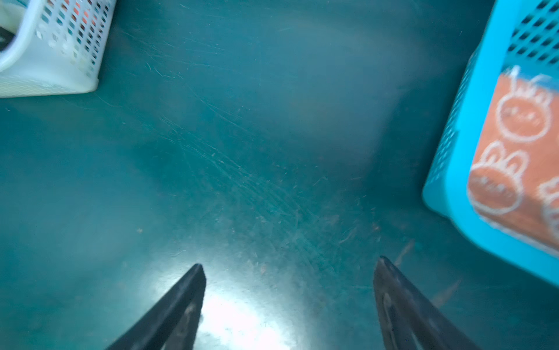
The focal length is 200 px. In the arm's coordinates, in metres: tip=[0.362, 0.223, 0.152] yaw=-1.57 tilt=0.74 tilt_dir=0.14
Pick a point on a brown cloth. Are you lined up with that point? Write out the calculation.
Brown cloth: pixel (513, 181)
Where the gripper would land, going straight down: (292, 243)
Gap right in the image ≈ 0.217 m
Gap up in the image ≈ 0.058 m
Image right, in the arm's axes = (cos(yaw), sin(yaw)) = (cos(-1.57), sin(-1.57)) = (0.001, -1.000)
Image up, in the arm's axes = (-sin(yaw), cos(yaw)) = (1.000, 0.001)
Move = gap right · image right + gap up · image up = 0.217 · (0.001, -1.000) + 0.058 · (1.000, 0.001) = (0.058, -0.217) m
New position = tip + move = (0.362, 0.223) + (0.058, -0.217) = (0.420, 0.006) m
Length of the move = √(0.058² + (-0.217)²) = 0.225 m
Lined up (within 0.02 m)? 0.225 ≥ 0.02, so no
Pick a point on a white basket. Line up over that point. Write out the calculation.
White basket: pixel (51, 57)
Where the gripper would land, going straight down: (292, 243)
Gap right in the image ≈ -0.282 m
Gap up in the image ≈ 0.200 m
Image right, in the arm's axes = (cos(yaw), sin(yaw)) = (cos(-1.57), sin(-1.57)) = (0.001, -1.000)
Image up, in the arm's axes = (-sin(yaw), cos(yaw)) = (1.000, 0.001)
Move = gap right · image right + gap up · image up = -0.282 · (0.001, -1.000) + 0.200 · (1.000, 0.001) = (0.200, 0.282) m
New position = tip + move = (0.362, 0.223) + (0.200, 0.282) = (0.562, 0.505) m
Length of the move = √(0.200² + 0.282²) = 0.346 m
Lined up before moving (within 0.02 m)? 0.346 ≥ 0.02, so no
